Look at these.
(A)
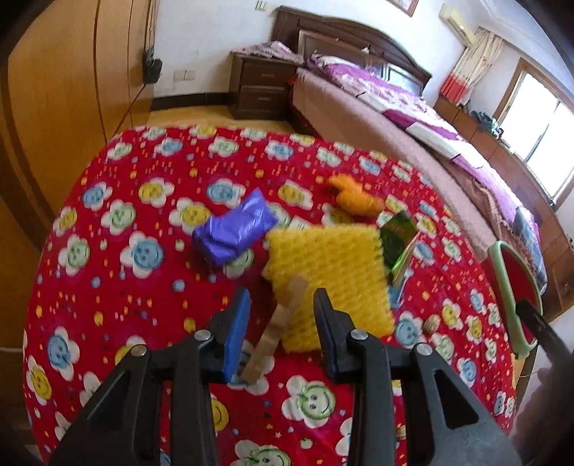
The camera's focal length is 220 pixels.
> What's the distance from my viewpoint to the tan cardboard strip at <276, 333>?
12.3 cm
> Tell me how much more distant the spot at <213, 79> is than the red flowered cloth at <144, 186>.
116.8 cm
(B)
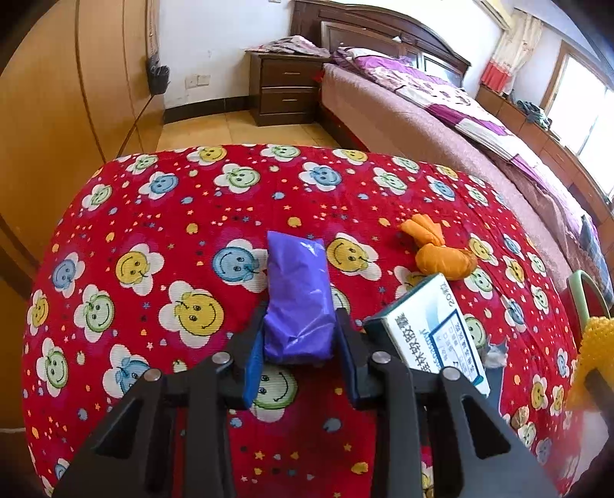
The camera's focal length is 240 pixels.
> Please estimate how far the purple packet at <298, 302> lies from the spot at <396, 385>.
5.8 cm
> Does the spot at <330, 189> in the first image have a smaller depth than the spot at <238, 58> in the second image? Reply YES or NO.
YES
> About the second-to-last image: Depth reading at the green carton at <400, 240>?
14.6 cm
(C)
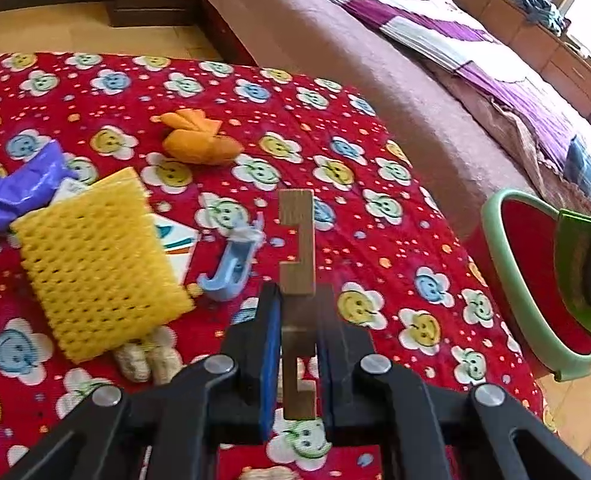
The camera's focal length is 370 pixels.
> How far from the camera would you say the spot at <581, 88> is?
203.5 cm
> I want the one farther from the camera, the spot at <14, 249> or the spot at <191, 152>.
the spot at <191, 152>
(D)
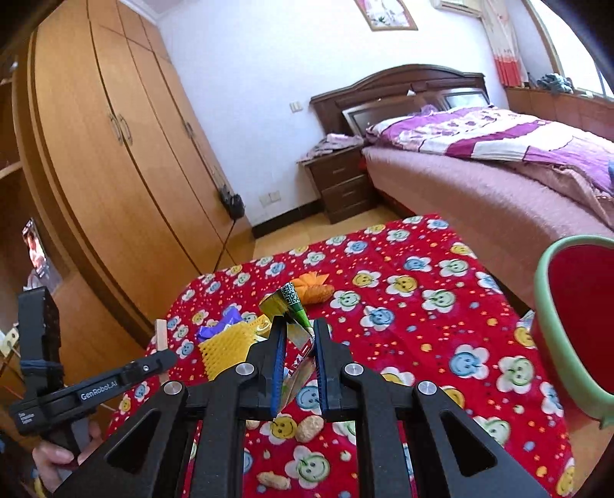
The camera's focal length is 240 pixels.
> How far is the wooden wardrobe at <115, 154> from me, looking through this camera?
55.4 cm
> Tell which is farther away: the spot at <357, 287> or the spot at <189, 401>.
the spot at <357, 287>
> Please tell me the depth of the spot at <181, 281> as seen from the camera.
77.1 cm
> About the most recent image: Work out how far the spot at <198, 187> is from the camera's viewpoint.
119.7 cm
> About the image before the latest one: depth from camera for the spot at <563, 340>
39.5 cm
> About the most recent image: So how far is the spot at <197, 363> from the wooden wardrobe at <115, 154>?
75.0 cm
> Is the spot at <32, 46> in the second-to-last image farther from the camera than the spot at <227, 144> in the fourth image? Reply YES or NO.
NO
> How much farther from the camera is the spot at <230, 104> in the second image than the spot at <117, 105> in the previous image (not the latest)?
114.4 cm
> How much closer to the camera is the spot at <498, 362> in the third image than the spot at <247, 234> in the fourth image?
160.5 cm
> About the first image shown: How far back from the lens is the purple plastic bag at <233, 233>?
15.7 cm
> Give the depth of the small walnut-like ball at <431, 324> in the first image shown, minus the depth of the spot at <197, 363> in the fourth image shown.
-13.4 cm
